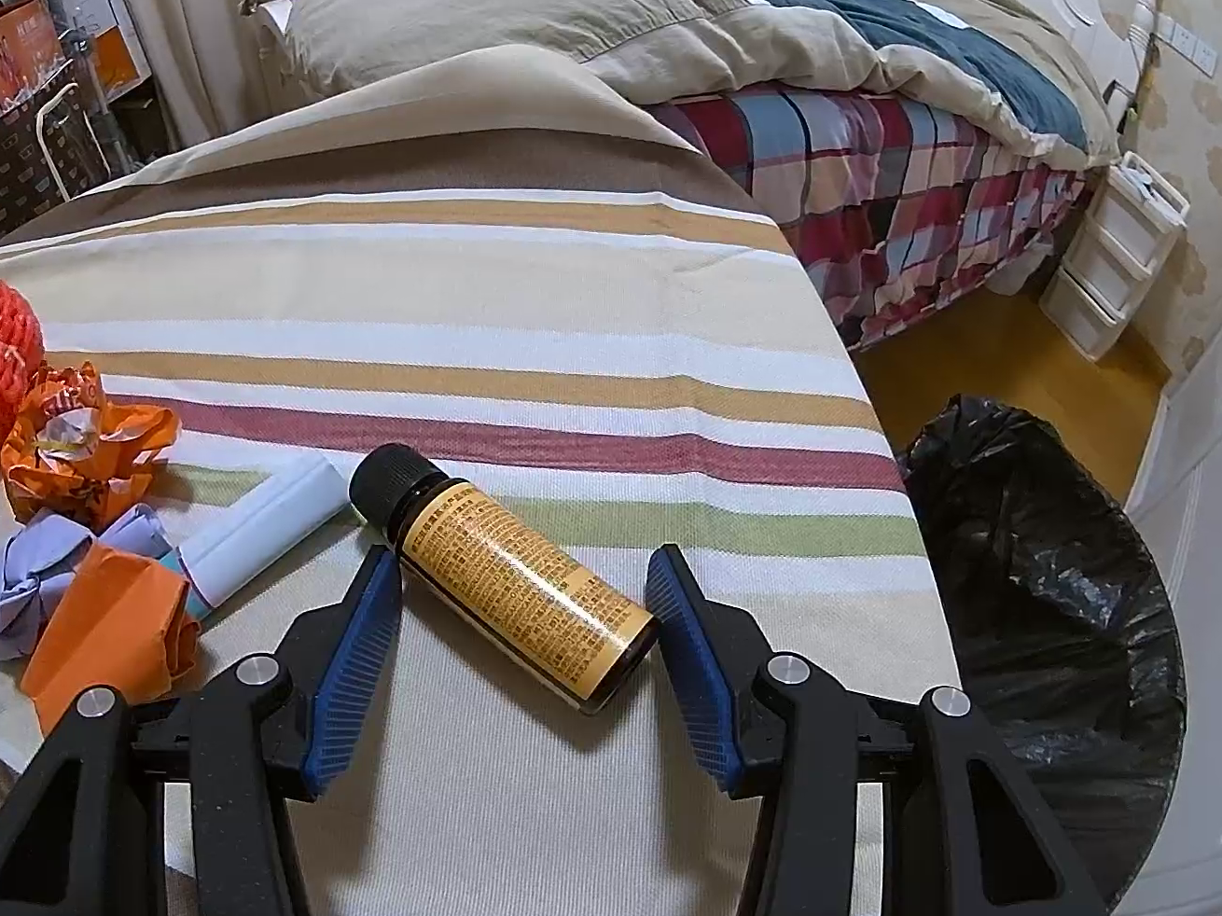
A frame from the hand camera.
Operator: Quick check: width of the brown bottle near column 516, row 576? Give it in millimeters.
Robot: 22 millimeters.
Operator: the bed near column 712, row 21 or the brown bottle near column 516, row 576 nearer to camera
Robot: The brown bottle.
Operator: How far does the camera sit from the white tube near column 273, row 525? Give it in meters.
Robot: 0.122 meters.
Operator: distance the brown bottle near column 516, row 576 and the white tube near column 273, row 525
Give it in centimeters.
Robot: 5.9 centimeters.
